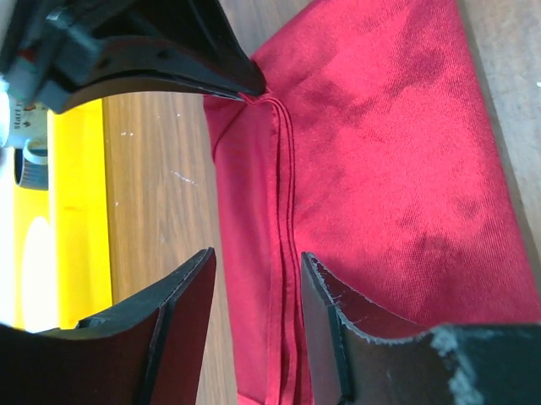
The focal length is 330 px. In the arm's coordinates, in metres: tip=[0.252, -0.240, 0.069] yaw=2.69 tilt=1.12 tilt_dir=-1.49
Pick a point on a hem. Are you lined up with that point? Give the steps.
Hem: pixel (283, 211)
Where the gripper would land if lowered vertically: (323, 252)
Error right in the image ≈ -0.026 m
Error up in the image ≈ 0.023 m
Image right, in the arm's axes = (cos(yaw), sin(yaw)) = (cos(2.69), sin(2.69)) = (-0.900, 0.436)
Image up, in the arm's axes = (-sin(yaw), cos(yaw)) = (-0.436, -0.900)
Move = error right * image right + error up * image up = -0.026 * (-0.900, 0.436) + 0.023 * (-0.436, -0.900) = (0.013, -0.032) m
New position = tip + move = (0.252, -0.240) + (0.013, -0.032) = (0.265, -0.272) m
Distance to move = sqrt(0.013^2 + (-0.032)^2) = 0.035 m
Lined up (within 0.02 m)? 0.035 >= 0.02, so no
